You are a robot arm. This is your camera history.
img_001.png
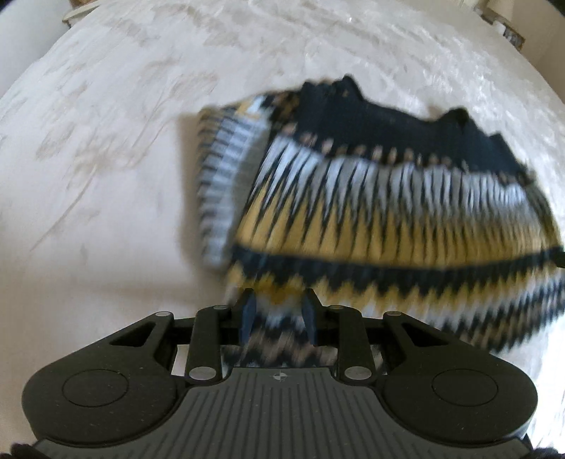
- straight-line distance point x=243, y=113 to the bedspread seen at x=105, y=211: 5 in.
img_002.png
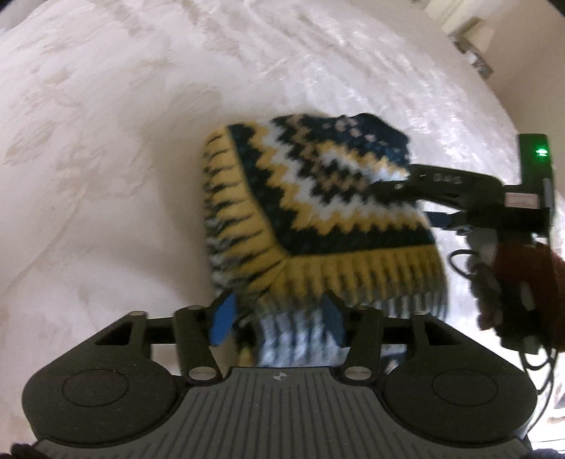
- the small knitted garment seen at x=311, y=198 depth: 7 in.
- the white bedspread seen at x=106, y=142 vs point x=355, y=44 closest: The white bedspread seen at x=106, y=142.
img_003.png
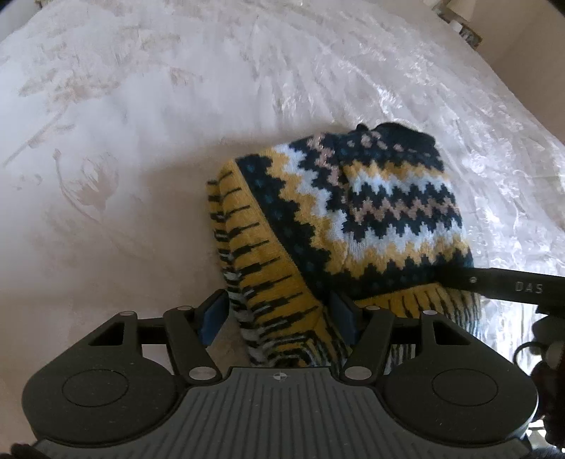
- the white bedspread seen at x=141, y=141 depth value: 7 in.
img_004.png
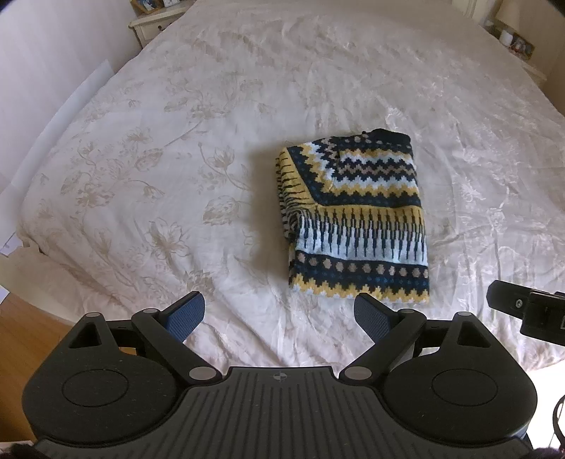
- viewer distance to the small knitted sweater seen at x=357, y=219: 13 in.
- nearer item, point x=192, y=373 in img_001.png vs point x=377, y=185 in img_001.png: Point x=192, y=373 in img_001.png.
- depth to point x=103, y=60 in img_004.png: 40 in.
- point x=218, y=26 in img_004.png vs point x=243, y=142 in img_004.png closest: Point x=243, y=142 in img_004.png.
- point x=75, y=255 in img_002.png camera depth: 5 in.
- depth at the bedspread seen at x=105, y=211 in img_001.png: 7 in.
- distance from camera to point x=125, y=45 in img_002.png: 7 in.
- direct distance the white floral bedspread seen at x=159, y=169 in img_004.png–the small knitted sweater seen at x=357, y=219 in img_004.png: 11 in.
